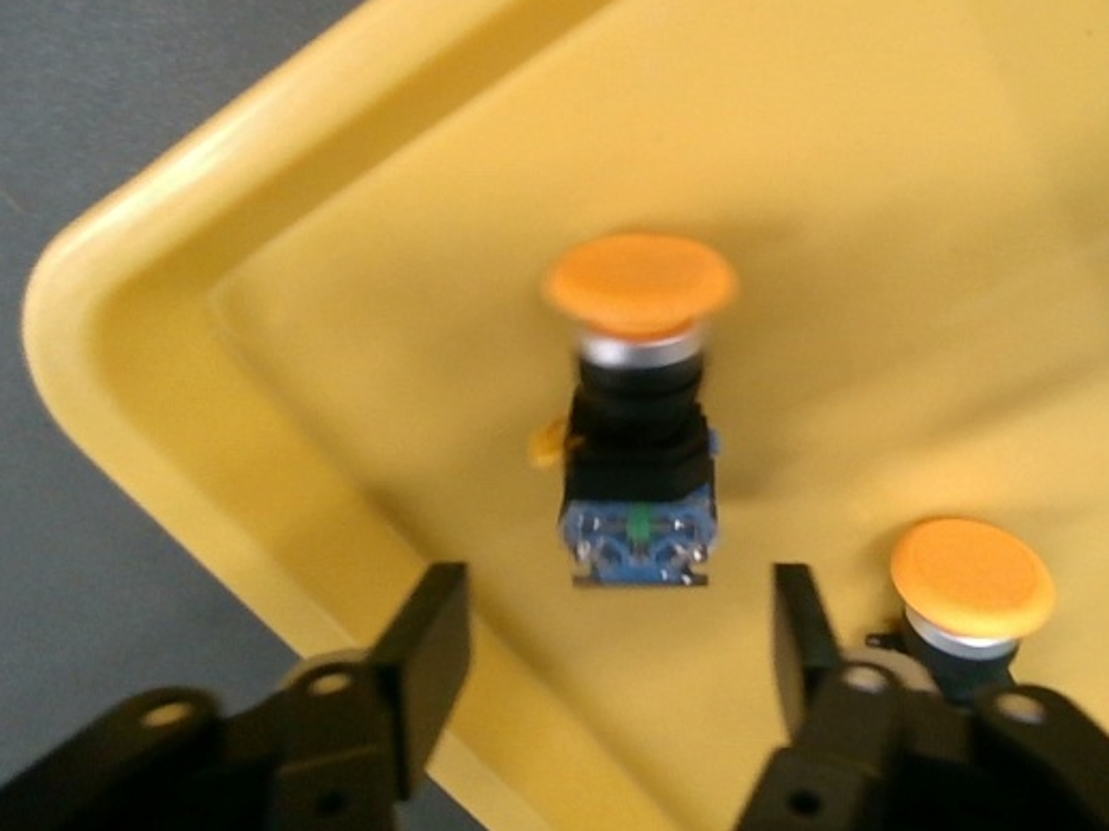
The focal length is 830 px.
what is distance between the yellow tray @ (979,75) and the yellow-capped button @ (964,575)
Measure in cm. Answer in a sentence. Between the yellow tray @ (979,75) and the yellow-capped button @ (964,575), the distance is 12.0 centimeters.
Do you know how wide the yellow-capped button @ (964,575) is? Measure in cm. Answer in a sentence. The width across the yellow-capped button @ (964,575) works out to 3.7 centimeters.
